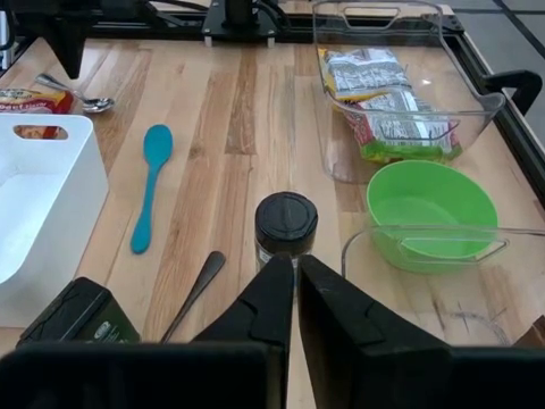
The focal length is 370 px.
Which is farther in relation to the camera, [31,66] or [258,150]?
[31,66]

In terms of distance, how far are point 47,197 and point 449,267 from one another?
42.0cm

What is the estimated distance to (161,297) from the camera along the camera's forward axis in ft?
1.075

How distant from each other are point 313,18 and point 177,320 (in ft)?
1.877

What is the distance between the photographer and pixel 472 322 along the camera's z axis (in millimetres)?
323

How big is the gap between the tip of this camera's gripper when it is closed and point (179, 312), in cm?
23.9

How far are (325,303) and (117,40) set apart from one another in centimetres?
70.8

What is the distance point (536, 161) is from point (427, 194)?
0.156m

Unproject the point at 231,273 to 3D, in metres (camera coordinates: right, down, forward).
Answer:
(-0.040, 0.065, 0.347)

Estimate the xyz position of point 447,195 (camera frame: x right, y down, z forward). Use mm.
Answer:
(184, -9, 390)

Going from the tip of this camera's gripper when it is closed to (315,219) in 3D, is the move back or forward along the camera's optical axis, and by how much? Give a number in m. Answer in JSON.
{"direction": "forward", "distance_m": 0.148}

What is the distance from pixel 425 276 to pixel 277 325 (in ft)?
1.070

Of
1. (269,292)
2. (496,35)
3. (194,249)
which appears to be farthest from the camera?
(496,35)

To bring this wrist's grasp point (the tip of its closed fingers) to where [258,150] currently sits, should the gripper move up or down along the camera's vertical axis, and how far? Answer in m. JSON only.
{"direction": "up", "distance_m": 0.087}

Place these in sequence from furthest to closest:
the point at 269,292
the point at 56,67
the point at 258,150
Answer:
1. the point at 56,67
2. the point at 258,150
3. the point at 269,292

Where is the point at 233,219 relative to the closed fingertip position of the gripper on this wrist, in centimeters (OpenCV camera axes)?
(-4.9, -0.3, 27.8)

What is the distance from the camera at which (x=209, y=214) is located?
15.44 inches

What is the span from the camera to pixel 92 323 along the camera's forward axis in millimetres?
236

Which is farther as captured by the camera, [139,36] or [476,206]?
[139,36]

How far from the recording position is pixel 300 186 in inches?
16.64

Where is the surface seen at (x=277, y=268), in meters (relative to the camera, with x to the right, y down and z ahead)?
(0.001, 0.016, 0.090)

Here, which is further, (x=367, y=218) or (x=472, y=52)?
(x=472, y=52)

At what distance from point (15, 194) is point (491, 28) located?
3326 millimetres

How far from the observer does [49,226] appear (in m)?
0.283

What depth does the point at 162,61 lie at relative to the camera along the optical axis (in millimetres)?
595

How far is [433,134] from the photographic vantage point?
39.0cm

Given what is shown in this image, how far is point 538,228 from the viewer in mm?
393
